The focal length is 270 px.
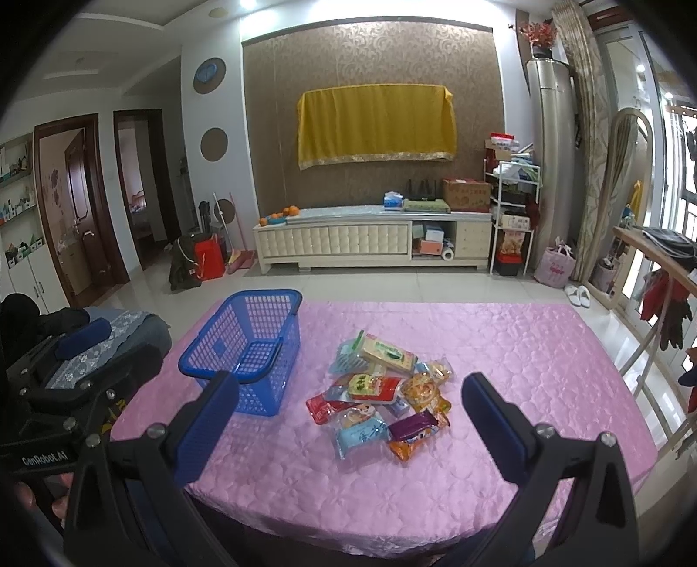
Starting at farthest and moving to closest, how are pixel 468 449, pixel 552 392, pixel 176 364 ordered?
pixel 176 364
pixel 552 392
pixel 468 449

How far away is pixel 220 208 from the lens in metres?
2.022

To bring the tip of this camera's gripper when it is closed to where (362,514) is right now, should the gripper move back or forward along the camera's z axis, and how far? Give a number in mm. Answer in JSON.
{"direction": "forward", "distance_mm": 134}

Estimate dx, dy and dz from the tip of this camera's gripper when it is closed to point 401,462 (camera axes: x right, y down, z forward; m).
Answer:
(0.073, 0.206, 0.200)

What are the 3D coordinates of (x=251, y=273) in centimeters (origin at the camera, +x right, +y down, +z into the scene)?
(-77.3, -18.3, 197.9)

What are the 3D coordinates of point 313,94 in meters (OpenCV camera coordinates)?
(-0.263, -1.434, 1.483)

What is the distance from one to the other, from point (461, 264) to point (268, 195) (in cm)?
159.6

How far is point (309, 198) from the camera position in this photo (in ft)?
6.515

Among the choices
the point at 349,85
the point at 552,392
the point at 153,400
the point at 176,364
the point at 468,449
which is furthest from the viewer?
the point at 349,85

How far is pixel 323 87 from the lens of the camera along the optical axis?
1.495 m

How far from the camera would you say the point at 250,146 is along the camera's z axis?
1.792 metres

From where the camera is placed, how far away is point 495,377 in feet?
1.478

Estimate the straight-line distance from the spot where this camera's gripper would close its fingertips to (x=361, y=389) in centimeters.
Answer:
30.6

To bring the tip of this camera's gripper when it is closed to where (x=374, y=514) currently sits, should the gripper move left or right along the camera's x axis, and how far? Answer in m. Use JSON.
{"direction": "right", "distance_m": 0.030}

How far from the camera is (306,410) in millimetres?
428

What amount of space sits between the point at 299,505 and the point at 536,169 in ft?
6.445

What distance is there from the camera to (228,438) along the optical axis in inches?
14.51

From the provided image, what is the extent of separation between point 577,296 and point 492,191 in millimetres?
937

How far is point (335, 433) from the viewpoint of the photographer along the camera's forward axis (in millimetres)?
384

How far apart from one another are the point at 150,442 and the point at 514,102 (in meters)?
2.350

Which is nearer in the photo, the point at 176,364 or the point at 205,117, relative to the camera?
the point at 176,364

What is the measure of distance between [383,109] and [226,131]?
1251 mm

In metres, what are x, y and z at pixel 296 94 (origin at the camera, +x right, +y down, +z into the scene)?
(-0.407, -1.506, 1.540)

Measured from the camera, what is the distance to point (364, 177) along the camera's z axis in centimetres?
184.5

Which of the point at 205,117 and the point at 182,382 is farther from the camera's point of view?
the point at 205,117

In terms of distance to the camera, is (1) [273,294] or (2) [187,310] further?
(2) [187,310]

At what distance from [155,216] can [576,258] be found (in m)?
4.738
